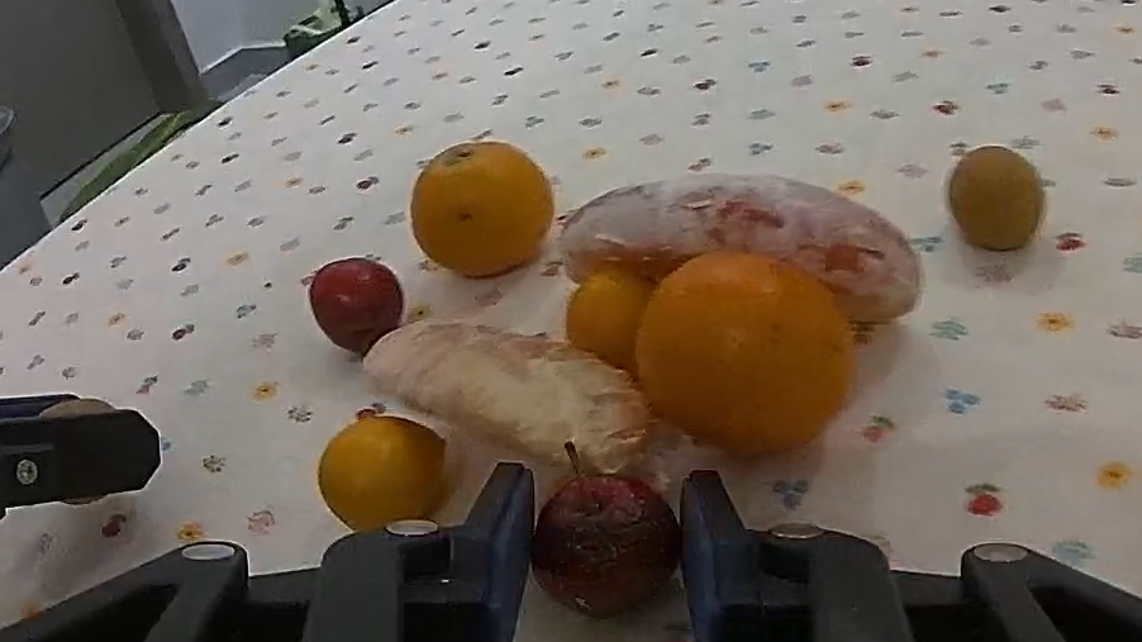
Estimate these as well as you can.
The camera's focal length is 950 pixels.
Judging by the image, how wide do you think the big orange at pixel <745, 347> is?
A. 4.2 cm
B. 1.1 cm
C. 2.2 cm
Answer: A. 4.2 cm
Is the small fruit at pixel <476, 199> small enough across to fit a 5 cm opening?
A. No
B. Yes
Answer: B. Yes
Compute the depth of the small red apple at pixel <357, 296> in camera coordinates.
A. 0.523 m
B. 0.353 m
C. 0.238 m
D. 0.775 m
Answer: C. 0.238 m
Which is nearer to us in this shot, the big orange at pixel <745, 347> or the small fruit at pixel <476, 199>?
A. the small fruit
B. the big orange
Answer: B. the big orange
